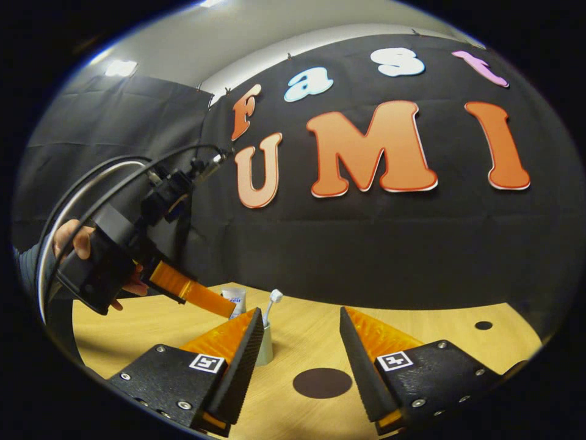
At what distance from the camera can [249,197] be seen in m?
0.795

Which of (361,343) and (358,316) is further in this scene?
(358,316)

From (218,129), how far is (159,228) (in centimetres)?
69.0

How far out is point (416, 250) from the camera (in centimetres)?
42.7

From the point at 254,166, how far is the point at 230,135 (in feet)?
1.034

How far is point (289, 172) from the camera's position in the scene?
26.02 inches

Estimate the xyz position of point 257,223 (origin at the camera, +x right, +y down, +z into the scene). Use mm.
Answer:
(-139, 15, 764)

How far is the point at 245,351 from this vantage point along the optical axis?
0.261 ft

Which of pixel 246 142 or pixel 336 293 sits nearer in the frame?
pixel 336 293

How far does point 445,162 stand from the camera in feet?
1.188

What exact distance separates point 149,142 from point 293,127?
820 millimetres

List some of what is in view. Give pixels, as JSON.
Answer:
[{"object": "round flat coaster", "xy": [322, 382]}]

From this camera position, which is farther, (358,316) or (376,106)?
(376,106)

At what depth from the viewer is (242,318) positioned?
11.9 cm

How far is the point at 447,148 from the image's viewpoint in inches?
13.89

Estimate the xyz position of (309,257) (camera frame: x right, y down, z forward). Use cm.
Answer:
(5.4, 13.8, 62.3)

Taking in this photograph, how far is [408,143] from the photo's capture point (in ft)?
1.360

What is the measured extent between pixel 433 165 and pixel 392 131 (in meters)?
0.156
